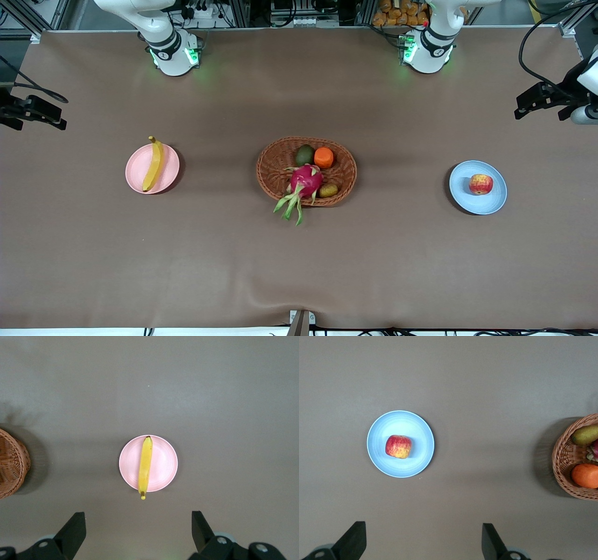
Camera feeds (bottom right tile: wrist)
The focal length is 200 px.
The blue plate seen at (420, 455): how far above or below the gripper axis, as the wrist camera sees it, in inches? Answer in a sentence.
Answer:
I'd say 1.5 inches up.
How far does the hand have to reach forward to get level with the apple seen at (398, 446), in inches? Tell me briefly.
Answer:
14.6 inches along the approach axis.
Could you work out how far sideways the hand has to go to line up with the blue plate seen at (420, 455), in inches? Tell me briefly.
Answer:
Approximately 1.6 inches left.
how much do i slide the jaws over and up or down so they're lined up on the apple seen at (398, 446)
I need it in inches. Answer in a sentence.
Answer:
Go 3.7 inches left and 2.6 inches up.
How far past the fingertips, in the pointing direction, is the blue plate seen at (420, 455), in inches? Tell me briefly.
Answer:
Looks like 17.3 inches.
